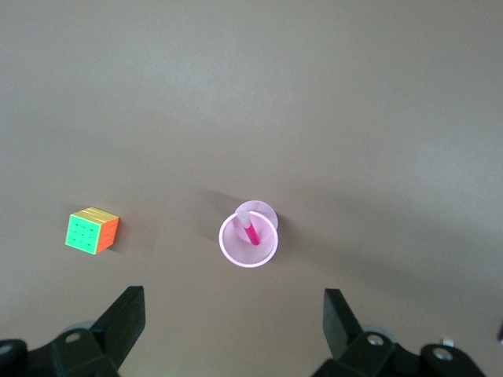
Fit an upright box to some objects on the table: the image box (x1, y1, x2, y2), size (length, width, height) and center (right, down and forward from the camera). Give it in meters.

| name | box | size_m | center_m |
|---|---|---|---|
| colorful puzzle cube | [65, 207, 119, 254] | [0.069, 0.067, 0.058] | [-0.291, 0.075, 0.568] |

